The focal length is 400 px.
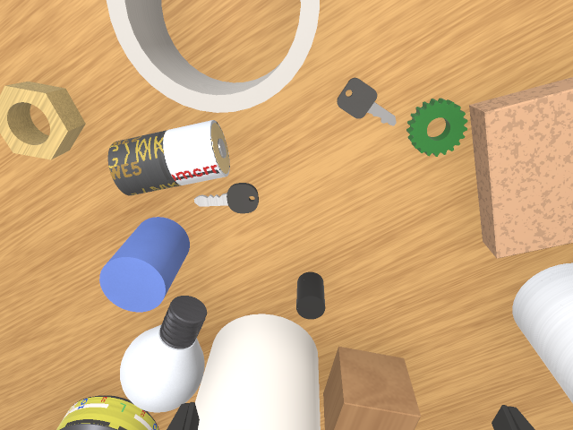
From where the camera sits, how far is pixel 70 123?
0.754 ft

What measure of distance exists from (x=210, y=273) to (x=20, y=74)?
0.170 metres

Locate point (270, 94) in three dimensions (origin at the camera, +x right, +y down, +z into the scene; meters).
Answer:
(-0.007, -0.056, 0.185)

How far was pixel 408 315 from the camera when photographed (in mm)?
294

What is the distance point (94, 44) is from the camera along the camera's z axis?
0.224 metres

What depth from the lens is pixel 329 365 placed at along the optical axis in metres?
0.319

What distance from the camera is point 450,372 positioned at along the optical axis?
0.315 metres

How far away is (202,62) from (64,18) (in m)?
0.079

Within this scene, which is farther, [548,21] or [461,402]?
[461,402]

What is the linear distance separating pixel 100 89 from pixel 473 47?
8.39 inches

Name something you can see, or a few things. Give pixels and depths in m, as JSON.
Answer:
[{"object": "key", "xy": [233, 199], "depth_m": 0.257}, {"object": "gear", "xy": [449, 131], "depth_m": 0.227}, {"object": "mug", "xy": [260, 377], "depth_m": 0.245}, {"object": "battery", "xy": [169, 159], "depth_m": 0.217}, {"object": "cylinder", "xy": [145, 265], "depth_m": 0.223}, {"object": "cap", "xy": [310, 296], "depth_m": 0.256}]

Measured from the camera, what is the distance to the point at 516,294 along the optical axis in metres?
0.281

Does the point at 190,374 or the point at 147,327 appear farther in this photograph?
the point at 147,327

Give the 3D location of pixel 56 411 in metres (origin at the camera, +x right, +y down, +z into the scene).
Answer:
(-0.207, 0.177, 0.358)

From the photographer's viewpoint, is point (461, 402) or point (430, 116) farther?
point (461, 402)

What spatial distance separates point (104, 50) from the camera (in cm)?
22.6

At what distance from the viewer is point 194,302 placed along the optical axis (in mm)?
270

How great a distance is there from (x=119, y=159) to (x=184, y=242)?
7.2cm
